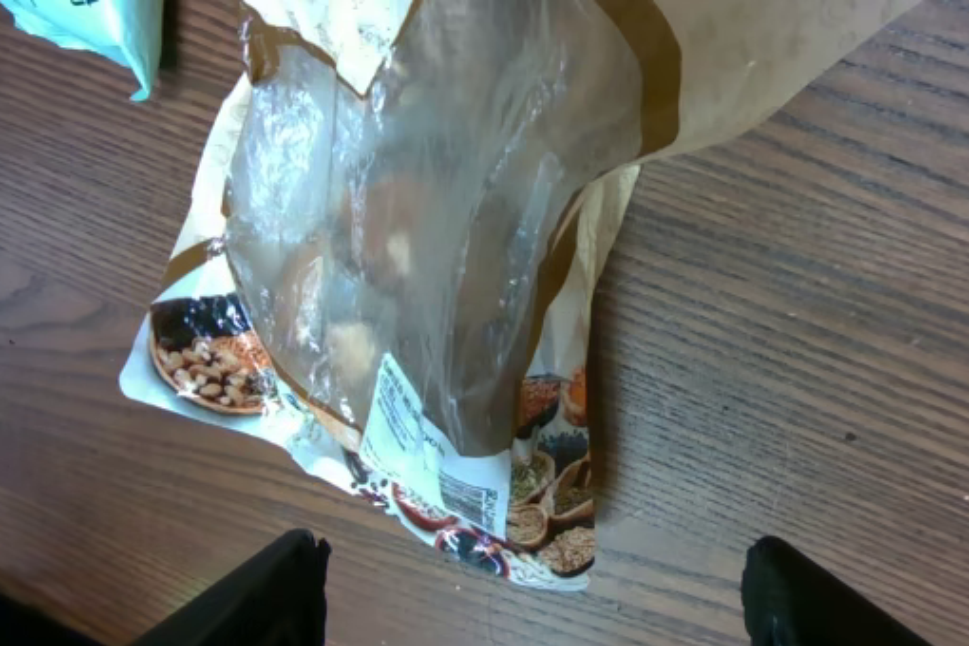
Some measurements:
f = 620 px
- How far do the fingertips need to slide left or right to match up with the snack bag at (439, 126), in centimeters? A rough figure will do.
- Close to 2 cm left.
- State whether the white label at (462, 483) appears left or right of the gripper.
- left
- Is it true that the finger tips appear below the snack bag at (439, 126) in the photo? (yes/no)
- Yes.
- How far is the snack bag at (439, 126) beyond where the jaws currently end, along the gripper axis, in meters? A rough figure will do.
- About 0.05 m, forward only.
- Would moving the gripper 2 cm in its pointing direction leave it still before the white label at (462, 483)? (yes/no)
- yes
